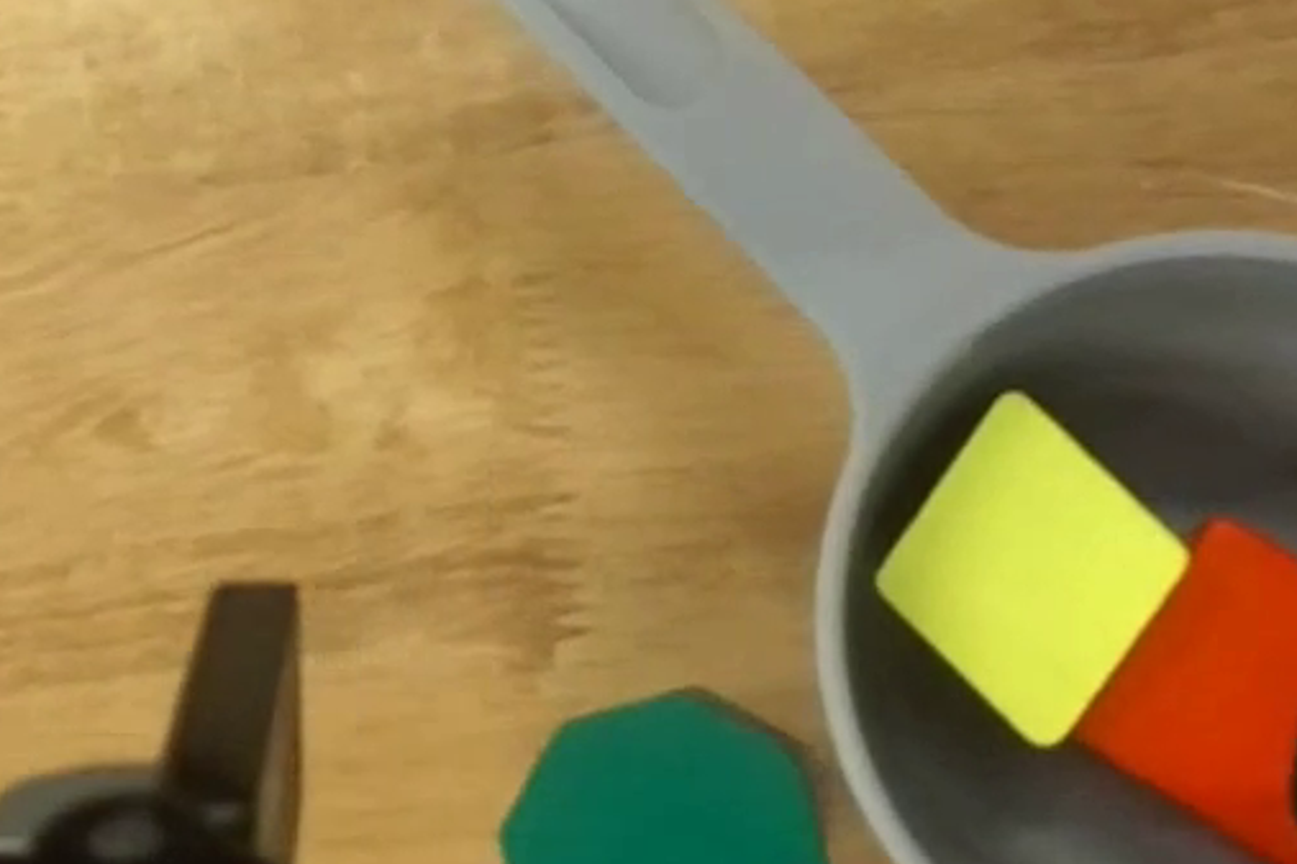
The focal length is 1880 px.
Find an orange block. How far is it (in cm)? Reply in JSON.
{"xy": [1195, 716], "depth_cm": 22.0}
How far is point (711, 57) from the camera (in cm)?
21.5
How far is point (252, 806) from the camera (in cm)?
12.4
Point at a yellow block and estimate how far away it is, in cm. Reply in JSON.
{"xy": [1036, 562], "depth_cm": 21.8}
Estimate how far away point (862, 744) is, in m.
0.20
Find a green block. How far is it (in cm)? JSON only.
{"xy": [660, 839], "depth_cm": 22.3}
